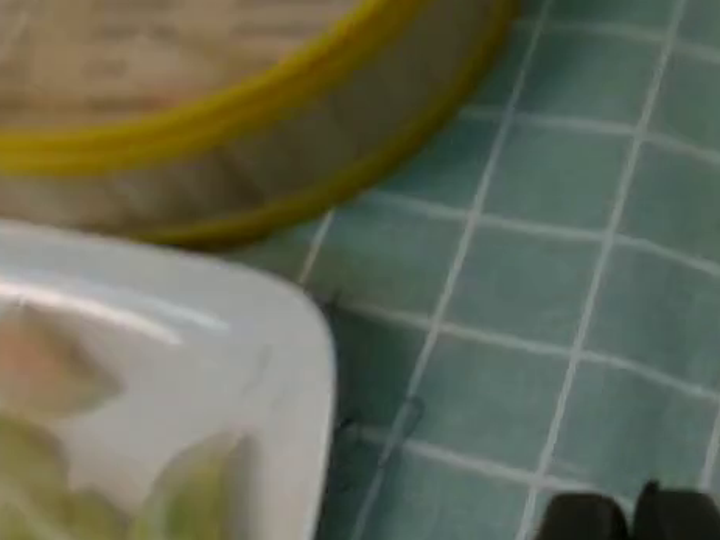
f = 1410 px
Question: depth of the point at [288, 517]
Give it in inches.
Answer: Looks like 15.9 in.

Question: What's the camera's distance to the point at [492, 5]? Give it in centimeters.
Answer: I'd say 46.2 cm.

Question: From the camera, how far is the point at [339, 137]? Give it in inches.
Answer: 17.1 in, roughly.

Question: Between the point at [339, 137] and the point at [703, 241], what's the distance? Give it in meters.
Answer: About 0.118 m, straight-line.

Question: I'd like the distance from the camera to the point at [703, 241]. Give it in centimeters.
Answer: Roughly 43.3 cm.

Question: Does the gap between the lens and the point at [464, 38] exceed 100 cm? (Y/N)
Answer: N.

